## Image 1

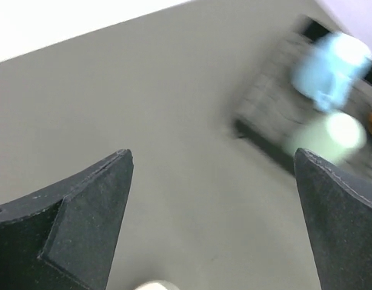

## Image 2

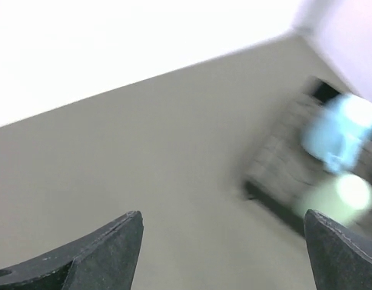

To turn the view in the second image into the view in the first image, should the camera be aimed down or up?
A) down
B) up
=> A) down
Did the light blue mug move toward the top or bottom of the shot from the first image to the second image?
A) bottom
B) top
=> A) bottom
